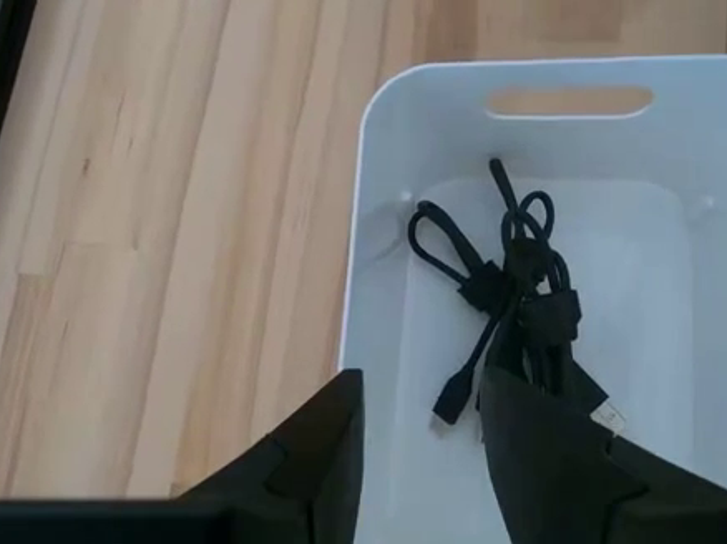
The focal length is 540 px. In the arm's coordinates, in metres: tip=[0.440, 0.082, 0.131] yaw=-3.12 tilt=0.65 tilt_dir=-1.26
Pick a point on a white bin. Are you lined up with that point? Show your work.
White bin: pixel (666, 176)
Where the gripper would land, going straight down: (465, 425)
Offset right in the image ≈ 0.089 m
Offset up in the image ≈ 0.101 m
Image right, in the arm's axes = (cos(yaw), sin(yaw)) = (cos(-3.12), sin(-3.12)) = (-1.000, -0.022)
Image up, in the arm's axes = (-sin(yaw), cos(yaw)) = (0.022, -1.000)
Move = offset right · image right + offset up · image up = 0.089 · (-1.000, -0.022) + 0.101 · (0.022, -1.000) = (-0.087, -0.103) m
Target = tip + move = (0.440, 0.082) + (-0.087, -0.103) = (0.353, -0.021) m
Length of the move = √((-0.087)² + (-0.103)²) = 0.135 m
Lined up (within 0.02 m)? 0.135 ≥ 0.02, so no
